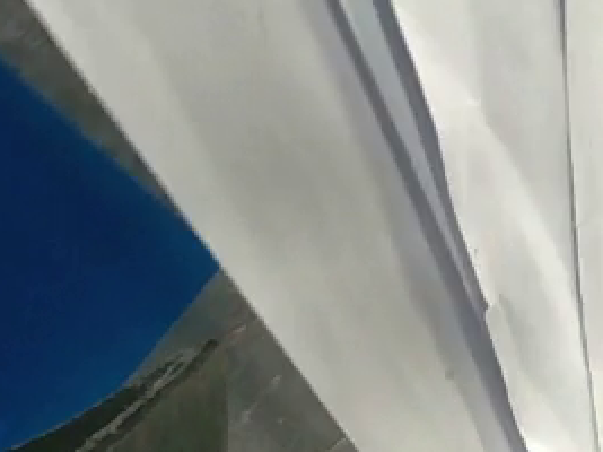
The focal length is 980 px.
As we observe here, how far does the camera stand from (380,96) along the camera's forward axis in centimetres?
15.4

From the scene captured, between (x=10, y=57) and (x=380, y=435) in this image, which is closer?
(x=380, y=435)

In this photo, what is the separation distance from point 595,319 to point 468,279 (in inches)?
1.19

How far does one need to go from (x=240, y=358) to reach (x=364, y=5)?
322mm

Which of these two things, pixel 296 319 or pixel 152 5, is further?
pixel 296 319

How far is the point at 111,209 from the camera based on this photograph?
0.440m

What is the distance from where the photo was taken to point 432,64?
0.488ft

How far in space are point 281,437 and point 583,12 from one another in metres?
0.334

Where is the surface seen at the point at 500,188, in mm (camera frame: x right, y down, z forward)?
(34, -6, 163)

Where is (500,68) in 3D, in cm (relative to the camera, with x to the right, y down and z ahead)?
(3.1, -2.5, 15.2)

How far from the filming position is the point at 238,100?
0.509ft

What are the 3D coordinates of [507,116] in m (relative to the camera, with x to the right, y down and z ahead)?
(0.034, -0.018, 0.157)

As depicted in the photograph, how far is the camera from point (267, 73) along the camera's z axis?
6.01 inches

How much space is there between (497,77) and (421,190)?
0.023 metres

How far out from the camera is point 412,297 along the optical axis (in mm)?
179

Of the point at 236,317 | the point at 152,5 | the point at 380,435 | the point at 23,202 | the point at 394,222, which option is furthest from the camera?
the point at 236,317

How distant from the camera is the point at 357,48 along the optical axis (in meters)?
0.150

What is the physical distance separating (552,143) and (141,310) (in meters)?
0.300

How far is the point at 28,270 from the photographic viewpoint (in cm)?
41.8

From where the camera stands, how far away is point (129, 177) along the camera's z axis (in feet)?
1.471

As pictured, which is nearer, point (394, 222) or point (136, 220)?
point (394, 222)

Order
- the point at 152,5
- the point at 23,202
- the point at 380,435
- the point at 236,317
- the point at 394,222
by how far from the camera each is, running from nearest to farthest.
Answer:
the point at 152,5, the point at 394,222, the point at 380,435, the point at 23,202, the point at 236,317

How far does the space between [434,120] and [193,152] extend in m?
0.038
